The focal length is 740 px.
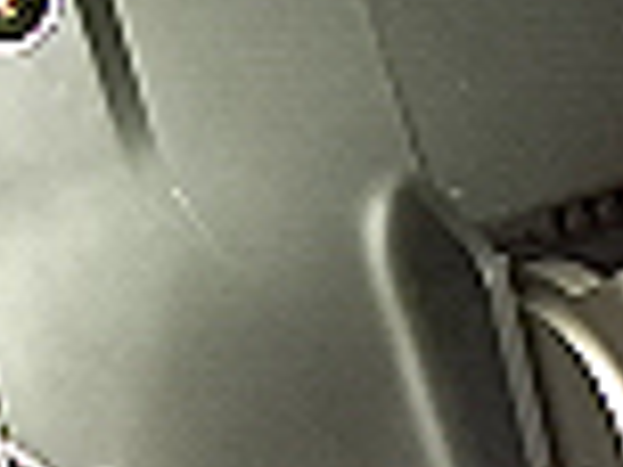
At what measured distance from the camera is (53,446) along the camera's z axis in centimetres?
32.1

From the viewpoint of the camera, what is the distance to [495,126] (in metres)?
0.430

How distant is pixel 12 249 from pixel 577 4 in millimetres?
351

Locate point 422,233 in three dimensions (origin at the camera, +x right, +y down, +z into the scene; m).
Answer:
(0.051, 0.000, 0.357)

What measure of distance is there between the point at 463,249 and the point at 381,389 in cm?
8.0

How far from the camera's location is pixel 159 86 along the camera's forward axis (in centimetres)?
34.6

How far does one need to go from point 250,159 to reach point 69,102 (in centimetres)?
8.9

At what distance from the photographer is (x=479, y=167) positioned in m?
0.424

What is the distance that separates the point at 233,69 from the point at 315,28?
0.047 metres

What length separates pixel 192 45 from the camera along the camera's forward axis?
13.82 inches

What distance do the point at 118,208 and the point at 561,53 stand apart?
27.5cm

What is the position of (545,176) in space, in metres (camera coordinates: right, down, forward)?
(0.131, -0.033, 0.435)

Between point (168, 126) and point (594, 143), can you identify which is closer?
point (168, 126)

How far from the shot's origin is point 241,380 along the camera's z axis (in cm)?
34.7

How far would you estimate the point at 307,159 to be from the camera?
363 mm

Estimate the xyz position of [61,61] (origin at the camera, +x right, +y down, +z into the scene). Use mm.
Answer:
(-117, -81, 331)

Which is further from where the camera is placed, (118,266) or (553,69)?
(553,69)

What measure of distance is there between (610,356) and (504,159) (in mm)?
154

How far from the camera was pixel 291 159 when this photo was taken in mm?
361

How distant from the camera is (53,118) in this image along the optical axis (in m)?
0.331

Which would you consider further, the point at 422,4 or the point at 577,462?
the point at 422,4
